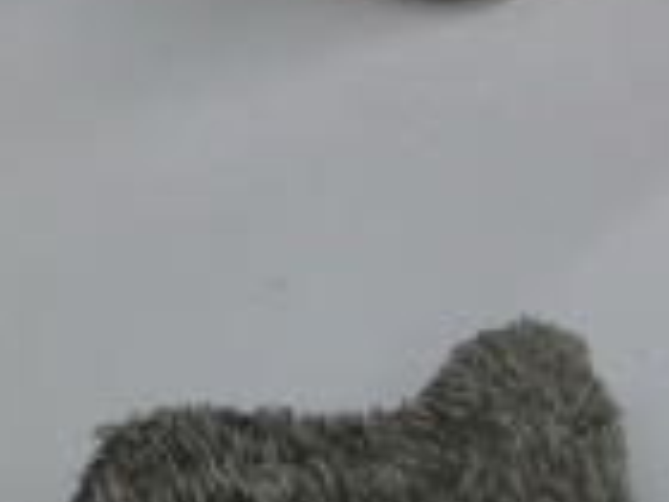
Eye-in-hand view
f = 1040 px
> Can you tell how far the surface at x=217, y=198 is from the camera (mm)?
The depth is 266 millimetres.
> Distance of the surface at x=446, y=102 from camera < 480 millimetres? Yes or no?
Yes
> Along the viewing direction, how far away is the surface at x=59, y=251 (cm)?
Approximately 26.3 centimetres.
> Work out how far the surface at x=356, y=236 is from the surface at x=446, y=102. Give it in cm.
Around 5.4 centimetres, point to point.
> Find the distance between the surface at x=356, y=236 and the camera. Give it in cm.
I'd say 24.7 centimetres.
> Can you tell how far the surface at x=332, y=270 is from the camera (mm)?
Estimated at 240 millimetres.
